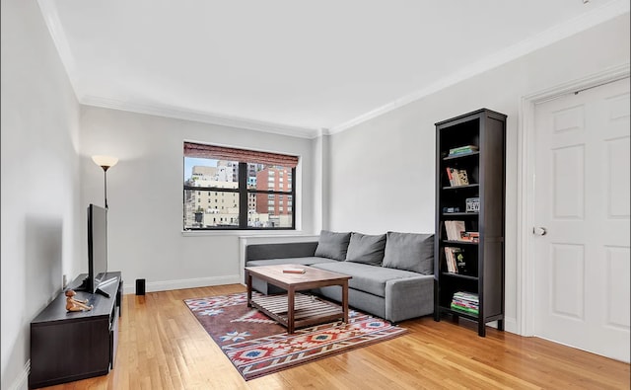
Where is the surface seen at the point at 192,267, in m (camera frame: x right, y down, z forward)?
(-1.64, 0.96, 4.75)

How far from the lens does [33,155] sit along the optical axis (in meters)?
2.15

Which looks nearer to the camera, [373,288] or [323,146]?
[373,288]

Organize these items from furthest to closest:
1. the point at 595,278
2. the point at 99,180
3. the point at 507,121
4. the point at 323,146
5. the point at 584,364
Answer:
the point at 323,146 > the point at 99,180 > the point at 507,121 > the point at 584,364 > the point at 595,278

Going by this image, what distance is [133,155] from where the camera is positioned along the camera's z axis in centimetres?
443

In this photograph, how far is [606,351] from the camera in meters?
0.62

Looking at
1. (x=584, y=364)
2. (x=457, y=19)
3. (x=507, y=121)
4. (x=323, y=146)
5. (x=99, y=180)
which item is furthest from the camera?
(x=323, y=146)

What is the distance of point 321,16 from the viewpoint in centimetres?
252

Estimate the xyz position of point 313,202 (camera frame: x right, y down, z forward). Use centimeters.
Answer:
(-4, 13, 586)

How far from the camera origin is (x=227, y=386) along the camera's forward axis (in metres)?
2.02

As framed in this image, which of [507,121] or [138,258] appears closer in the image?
[507,121]

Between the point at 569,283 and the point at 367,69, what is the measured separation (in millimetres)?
3034

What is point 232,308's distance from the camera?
3.64 metres

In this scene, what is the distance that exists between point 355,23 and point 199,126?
299 cm

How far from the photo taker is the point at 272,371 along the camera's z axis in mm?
2188

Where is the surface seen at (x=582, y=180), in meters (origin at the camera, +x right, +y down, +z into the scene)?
(0.49, -0.03, 0.66)

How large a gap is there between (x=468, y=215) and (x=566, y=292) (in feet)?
8.37

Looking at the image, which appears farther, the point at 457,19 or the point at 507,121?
the point at 507,121

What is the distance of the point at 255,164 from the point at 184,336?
3.12 metres

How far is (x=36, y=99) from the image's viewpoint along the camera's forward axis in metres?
2.21

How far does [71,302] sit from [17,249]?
0.52 metres

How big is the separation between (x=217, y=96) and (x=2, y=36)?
8.42 ft

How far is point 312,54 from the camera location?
3.11 meters
